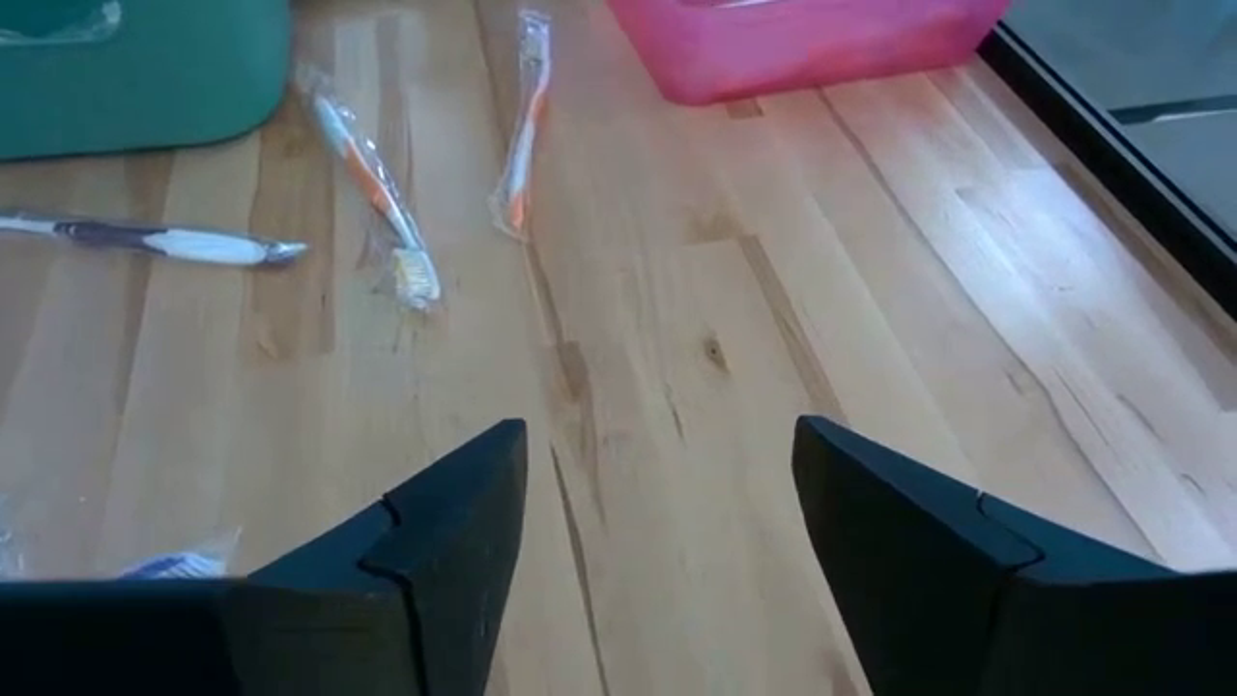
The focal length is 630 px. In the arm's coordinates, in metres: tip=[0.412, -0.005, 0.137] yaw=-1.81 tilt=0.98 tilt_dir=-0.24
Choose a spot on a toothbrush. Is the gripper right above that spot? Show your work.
Toothbrush: pixel (418, 289)
Spot straight below the gripper: (645, 628)
Error right in the picture: about -0.104 m
Error up in the picture: about 0.145 m
Picture right, in the arm's axes = (cos(yaw), sin(yaw)) = (cos(-1.81), sin(-1.81)) = (-0.237, -0.972)
Picture up, in the arm's axes = (-sin(yaw), cos(yaw)) = (0.972, -0.237)
Move = error right * picture right + error up * picture up = -0.104 * (-0.237, -0.972) + 0.145 * (0.972, -0.237) = (0.166, 0.067) m
Goal = tip + move = (0.412, -0.005) + (0.166, 0.067) = (0.578, 0.062) m
Length of the move = sqrt(0.166^2 + 0.067^2) = 0.179 m
Lined up (within 0.02 m)? 0.179 >= 0.02, so no
